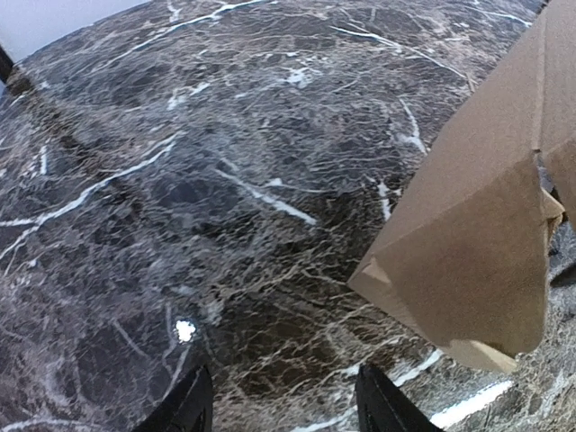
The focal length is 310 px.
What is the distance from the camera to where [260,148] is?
0.235 m

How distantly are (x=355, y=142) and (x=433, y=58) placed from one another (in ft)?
0.522

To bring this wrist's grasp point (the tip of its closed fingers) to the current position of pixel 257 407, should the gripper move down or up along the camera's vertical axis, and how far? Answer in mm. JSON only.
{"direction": "down", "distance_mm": 65}

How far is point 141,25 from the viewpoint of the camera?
31.5 cm

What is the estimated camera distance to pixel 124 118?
25.5cm

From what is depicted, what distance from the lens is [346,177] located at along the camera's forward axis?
223 mm

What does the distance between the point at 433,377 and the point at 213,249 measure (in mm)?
173

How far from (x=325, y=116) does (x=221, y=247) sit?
0.135 metres

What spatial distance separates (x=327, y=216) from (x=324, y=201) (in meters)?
0.012

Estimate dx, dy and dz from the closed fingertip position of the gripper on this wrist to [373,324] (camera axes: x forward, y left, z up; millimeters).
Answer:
(92, -58, -15)

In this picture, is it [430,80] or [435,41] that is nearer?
[430,80]

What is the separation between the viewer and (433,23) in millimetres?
301

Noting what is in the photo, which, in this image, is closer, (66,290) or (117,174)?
(66,290)

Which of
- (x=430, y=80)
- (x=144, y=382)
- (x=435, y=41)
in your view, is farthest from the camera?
(x=435, y=41)

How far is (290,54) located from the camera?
27.6 cm

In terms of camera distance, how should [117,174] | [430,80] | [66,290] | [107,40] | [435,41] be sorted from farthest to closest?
[107,40]
[435,41]
[430,80]
[117,174]
[66,290]

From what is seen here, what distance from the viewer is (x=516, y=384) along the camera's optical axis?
159mm

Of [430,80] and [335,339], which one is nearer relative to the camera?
[335,339]

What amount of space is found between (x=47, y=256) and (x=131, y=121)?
0.143 meters

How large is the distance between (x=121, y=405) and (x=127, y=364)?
32mm

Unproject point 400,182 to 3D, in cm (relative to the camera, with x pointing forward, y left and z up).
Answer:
(22.1, -9.1, 2.6)

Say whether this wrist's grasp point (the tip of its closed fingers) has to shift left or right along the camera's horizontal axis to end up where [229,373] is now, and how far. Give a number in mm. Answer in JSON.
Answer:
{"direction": "left", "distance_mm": 35}

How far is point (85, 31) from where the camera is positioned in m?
0.329

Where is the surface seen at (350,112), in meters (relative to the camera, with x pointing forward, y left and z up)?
(0.246, -0.059, 0.089)

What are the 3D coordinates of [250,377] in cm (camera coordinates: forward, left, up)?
(17.5, 1.9, -10.0)

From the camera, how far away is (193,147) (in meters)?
0.238

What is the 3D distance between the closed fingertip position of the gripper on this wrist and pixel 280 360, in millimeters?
93
